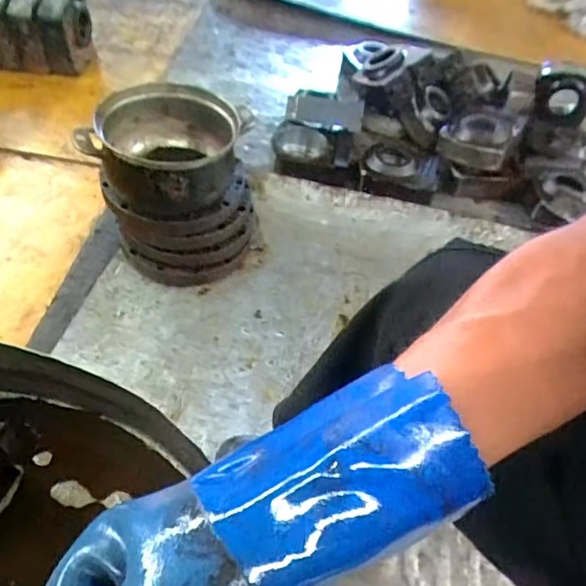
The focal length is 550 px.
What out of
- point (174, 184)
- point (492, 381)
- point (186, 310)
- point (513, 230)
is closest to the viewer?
point (492, 381)

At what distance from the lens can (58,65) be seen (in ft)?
5.317

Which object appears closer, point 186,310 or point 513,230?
point 186,310

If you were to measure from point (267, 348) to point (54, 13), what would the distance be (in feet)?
3.739

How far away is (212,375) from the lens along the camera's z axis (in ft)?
3.144

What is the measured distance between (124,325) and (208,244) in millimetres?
219

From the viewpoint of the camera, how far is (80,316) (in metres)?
1.004

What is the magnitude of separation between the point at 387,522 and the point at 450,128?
1.413m

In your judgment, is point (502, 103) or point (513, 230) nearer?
point (513, 230)

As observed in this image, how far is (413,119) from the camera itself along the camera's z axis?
1637mm

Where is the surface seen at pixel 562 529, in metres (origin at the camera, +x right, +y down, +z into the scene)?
(0.177, 0.155, 0.360)

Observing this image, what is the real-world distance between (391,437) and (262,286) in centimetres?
91.6

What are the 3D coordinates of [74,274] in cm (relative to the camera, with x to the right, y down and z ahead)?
(-43.2, -3.6, 108.5)

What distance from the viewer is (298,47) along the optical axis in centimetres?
199.4

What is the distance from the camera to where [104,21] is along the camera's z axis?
1.884 metres

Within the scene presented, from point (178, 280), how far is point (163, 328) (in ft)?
0.380

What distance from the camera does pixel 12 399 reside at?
1.771 ft

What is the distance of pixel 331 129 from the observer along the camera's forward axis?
1.578 metres

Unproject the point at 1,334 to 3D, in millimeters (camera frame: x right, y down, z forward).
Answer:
(-547, 77, 1031)

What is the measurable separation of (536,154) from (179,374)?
3.789 feet

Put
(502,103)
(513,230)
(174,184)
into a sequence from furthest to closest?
1. (502,103)
2. (513,230)
3. (174,184)

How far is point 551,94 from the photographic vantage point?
1583 millimetres

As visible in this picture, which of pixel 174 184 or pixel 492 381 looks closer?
pixel 492 381
